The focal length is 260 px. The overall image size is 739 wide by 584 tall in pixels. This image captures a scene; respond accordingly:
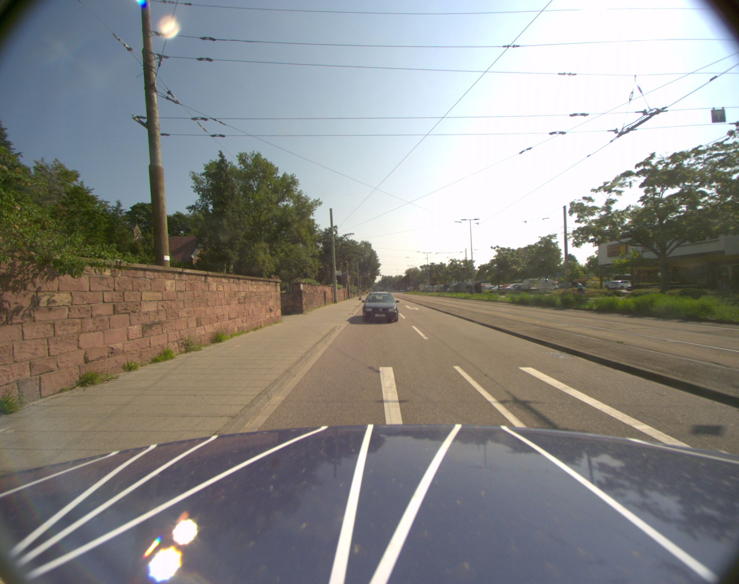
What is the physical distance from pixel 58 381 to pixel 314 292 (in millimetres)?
16975

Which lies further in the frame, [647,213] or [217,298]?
[647,213]

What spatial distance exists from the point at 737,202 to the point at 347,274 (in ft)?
120

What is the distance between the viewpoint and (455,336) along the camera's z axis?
9152 mm

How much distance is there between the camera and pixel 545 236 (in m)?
43.8

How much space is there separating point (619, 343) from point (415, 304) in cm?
2006

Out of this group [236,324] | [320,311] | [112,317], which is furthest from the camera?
[320,311]

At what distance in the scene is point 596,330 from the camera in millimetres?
8960

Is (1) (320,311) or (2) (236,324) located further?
(1) (320,311)

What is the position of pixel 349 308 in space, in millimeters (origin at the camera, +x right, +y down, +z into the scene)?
(-1784, 1116, 21160)

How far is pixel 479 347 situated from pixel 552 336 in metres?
2.96

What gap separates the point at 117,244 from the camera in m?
29.3

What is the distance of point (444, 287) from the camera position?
7397cm

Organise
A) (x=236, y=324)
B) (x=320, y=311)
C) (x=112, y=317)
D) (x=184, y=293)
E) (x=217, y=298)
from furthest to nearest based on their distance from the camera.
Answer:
(x=320, y=311)
(x=236, y=324)
(x=217, y=298)
(x=184, y=293)
(x=112, y=317)

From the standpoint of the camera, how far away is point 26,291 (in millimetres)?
3368

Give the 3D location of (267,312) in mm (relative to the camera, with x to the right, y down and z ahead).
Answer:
(-4272, 707, 10740)

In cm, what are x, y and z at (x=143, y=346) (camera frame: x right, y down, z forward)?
(-440, 101, 502)

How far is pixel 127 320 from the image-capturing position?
4.68 m

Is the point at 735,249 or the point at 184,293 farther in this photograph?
the point at 735,249

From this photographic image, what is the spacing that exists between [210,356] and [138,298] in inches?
80.9

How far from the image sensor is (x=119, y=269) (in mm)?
4620

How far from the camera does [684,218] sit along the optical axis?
20.1 metres

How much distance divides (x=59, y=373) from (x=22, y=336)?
69 cm
